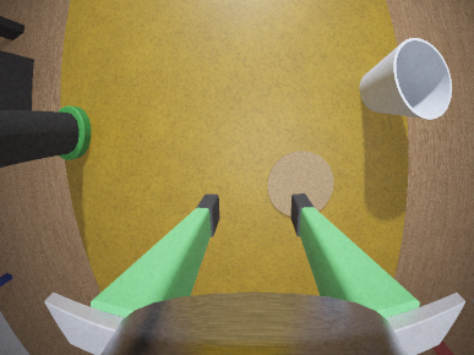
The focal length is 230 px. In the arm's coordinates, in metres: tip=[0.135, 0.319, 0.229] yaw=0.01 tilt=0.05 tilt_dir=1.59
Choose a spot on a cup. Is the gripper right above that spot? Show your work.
Cup: at (414, 81)
Spot straight below the gripper: (255, 170)
Gap right in the picture ≈ 0.214 m
Gap up in the picture ≈ 0.126 m
Picture right, in the arm's axes = (cos(yaw), sin(yaw)) = (cos(0.01), sin(0.01)) = (1.000, 0.010)
Picture up, in the arm's axes = (-sin(yaw), cos(yaw)) = (-0.010, 1.000)
Move = gap right * picture right + gap up * picture up = 0.214 * (1.000, 0.010) + 0.126 * (-0.010, 1.000) = (0.213, 0.128) m
Target = tip + move = (0.135, 0.319) + (0.213, 0.128) = (0.348, 0.447) m
Distance to move = sqrt(0.213^2 + 0.128^2) = 0.249 m
Lined up (within 0.02 m)? 0.249 >= 0.02, so no
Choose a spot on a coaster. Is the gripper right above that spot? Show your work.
Coaster: at (300, 179)
Spot straight below the gripper: (255, 170)
Gap right in the picture ≈ 0.062 m
Gap up in the picture ≈ -0.013 m
Picture right, in the arm's axes = (cos(yaw), sin(yaw)) = (cos(0.01), sin(0.01)) = (1.000, 0.010)
Picture up, in the arm's axes = (-sin(yaw), cos(yaw)) = (-0.010, 1.000)
Move = gap right * picture right + gap up * picture up = 0.062 * (1.000, 0.010) + (-0.013) * (-0.010, 1.000) = (0.062, -0.012) m
Target = tip + move = (0.135, 0.319) + (0.062, -0.012) = (0.197, 0.307) m
Distance to move = sqrt(0.062^2 + (-0.012)^2) = 0.063 m
Lined up (within 0.02 m)? 0.063 >= 0.02, so no
